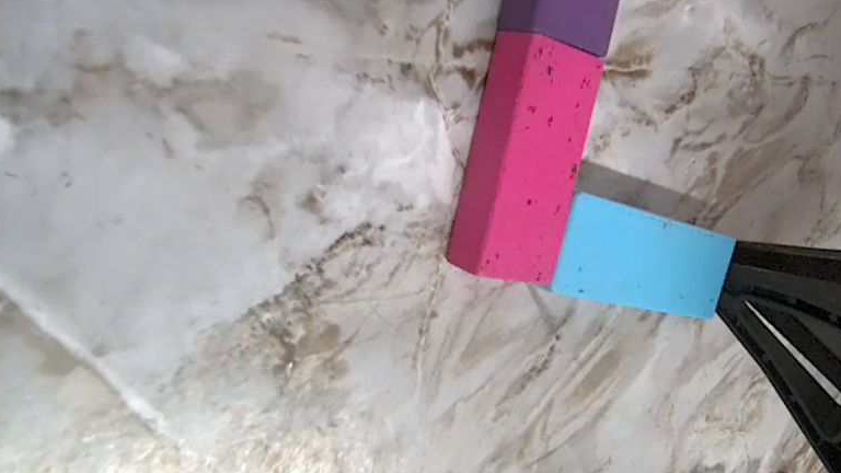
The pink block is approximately 3.1 centimetres in width.
